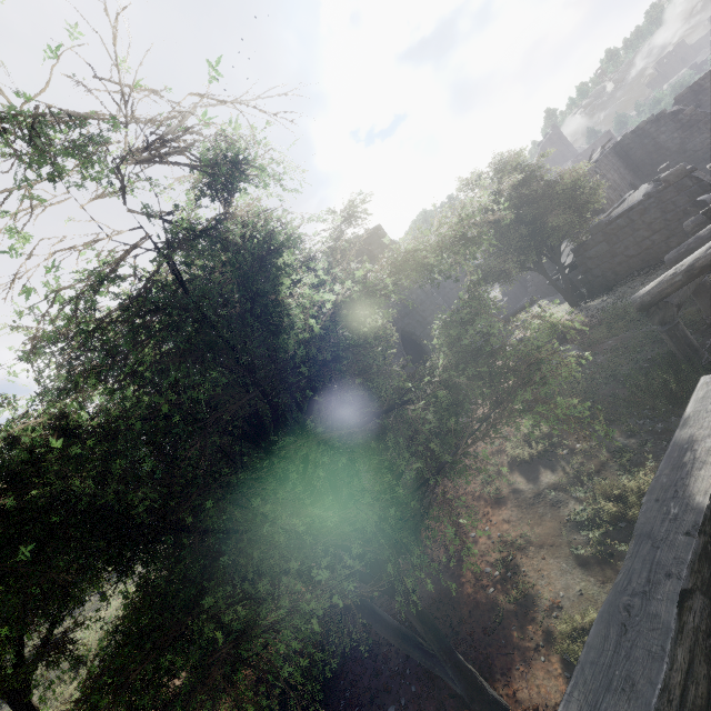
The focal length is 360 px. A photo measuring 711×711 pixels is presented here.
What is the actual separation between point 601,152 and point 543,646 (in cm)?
3161

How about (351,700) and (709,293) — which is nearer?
(351,700)

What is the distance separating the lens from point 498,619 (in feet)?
18.3

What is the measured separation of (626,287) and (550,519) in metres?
11.8

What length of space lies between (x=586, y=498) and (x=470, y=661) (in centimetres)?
336

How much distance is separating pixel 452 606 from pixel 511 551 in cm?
139

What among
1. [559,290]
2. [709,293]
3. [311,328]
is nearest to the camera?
[311,328]

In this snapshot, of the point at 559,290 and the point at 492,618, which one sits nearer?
the point at 492,618

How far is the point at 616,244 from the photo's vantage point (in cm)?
1468

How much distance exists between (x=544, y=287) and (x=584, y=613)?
26545mm

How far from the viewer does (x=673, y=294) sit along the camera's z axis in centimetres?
770

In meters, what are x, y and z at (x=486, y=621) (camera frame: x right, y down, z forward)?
(2.08, 4.23, 5.65)

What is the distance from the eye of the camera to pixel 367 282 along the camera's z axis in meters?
3.29

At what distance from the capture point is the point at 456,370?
372 cm

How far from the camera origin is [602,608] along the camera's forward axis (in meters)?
2.16

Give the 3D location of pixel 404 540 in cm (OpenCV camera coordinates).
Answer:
(44, 166, 319)

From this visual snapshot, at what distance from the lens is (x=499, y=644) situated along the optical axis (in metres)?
5.32

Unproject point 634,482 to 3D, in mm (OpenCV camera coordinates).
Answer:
(4783, 2178, 6086)

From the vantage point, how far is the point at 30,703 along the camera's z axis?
7727 millimetres

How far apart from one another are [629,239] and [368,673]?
16882 mm

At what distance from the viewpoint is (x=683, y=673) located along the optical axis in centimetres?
179

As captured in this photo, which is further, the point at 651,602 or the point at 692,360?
the point at 692,360

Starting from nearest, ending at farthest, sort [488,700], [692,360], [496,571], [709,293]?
[488,700]
[496,571]
[692,360]
[709,293]
